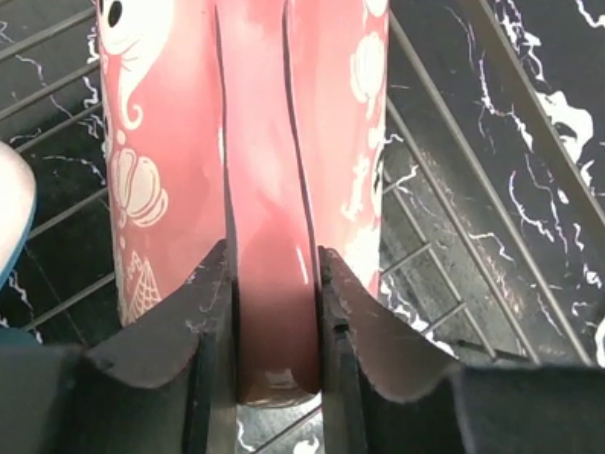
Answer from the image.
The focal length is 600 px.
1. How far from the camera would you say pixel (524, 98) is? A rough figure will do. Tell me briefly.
The camera sees pixel (524, 98) at a depth of 30cm.
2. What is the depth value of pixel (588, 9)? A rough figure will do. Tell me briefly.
The z-distance from the camera to pixel (588, 9) is 31cm.
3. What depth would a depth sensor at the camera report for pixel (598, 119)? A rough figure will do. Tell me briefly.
From the viewpoint of this photo, pixel (598, 119) is 31cm away.
